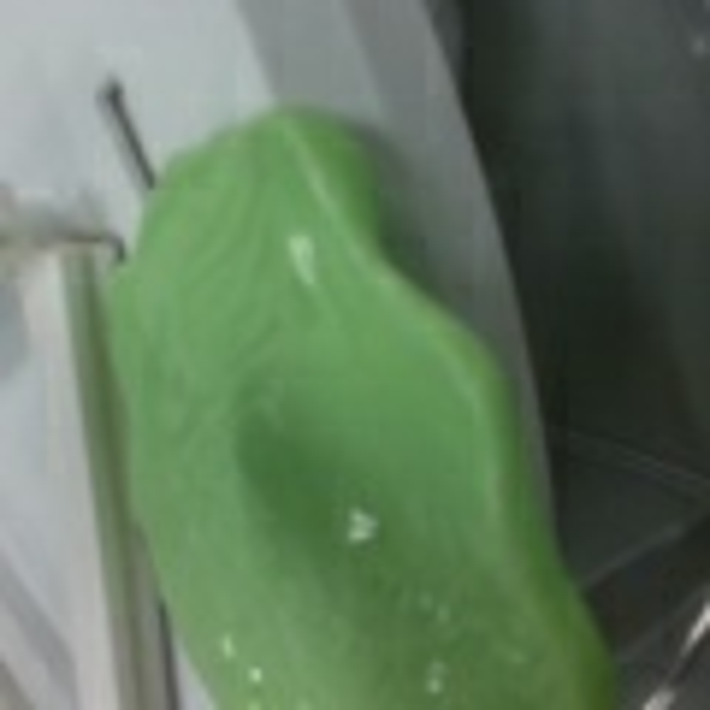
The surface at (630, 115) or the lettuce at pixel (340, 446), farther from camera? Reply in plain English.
The surface at (630, 115) is further.

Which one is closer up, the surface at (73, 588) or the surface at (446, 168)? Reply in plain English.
It's the surface at (446, 168).

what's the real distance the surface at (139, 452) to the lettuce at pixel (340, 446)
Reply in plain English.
They're about 4.5 centimetres apart.

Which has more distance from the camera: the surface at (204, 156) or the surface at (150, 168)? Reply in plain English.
The surface at (150, 168) lies farther out.

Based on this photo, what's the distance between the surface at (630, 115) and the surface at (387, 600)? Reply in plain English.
I get 11.1 centimetres.

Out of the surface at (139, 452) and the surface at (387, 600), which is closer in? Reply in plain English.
Looks like the surface at (387, 600).

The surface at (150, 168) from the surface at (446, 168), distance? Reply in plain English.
About 4.0 centimetres.

